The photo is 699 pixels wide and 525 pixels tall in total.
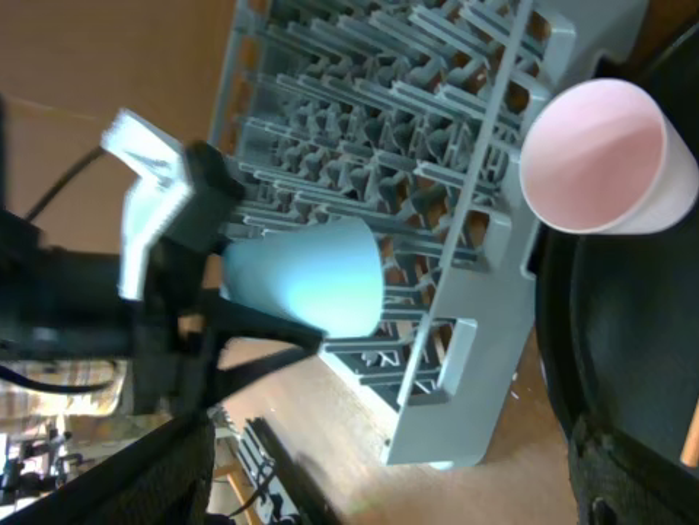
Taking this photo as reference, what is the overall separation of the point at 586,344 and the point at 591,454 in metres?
0.25

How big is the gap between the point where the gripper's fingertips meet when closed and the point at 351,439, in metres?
0.44

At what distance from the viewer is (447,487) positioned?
39.4 centimetres

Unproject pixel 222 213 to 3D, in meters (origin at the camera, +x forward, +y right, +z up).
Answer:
(0.233, -0.061, 0.024)

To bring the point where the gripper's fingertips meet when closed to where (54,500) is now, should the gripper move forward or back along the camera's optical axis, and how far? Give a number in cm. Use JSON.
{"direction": "back", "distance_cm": 3.2}

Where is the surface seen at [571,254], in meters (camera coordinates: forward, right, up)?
(0.312, 0.153, 0.006)

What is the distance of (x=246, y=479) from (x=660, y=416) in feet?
1.77

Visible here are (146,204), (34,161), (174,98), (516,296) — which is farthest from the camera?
(174,98)

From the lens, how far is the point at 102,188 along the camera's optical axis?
31.61 inches

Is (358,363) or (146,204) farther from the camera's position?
(358,363)

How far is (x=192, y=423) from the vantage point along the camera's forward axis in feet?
0.29

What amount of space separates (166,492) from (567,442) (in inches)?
11.65

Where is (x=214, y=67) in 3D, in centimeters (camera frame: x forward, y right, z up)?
(82.8, -22.8, 33.3)

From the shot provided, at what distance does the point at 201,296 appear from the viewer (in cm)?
25.4

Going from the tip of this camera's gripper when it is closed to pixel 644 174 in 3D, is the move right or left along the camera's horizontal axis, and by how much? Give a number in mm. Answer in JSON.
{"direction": "right", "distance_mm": 149}

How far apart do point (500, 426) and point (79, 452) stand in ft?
7.25

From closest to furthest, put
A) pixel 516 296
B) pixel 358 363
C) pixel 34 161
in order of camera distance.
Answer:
pixel 516 296 → pixel 358 363 → pixel 34 161

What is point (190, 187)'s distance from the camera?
0.22m

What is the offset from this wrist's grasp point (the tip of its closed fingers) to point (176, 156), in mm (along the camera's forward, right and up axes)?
(132, -87, 84)

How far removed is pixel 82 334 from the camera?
231 millimetres

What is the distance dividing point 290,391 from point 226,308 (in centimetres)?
39.8

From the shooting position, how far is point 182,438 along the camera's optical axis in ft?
0.28

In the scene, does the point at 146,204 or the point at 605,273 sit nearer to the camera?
the point at 146,204

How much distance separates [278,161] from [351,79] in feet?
0.59

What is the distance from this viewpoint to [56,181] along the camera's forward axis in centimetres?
76.8

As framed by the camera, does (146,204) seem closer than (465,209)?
Yes

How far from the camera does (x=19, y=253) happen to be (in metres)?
0.22
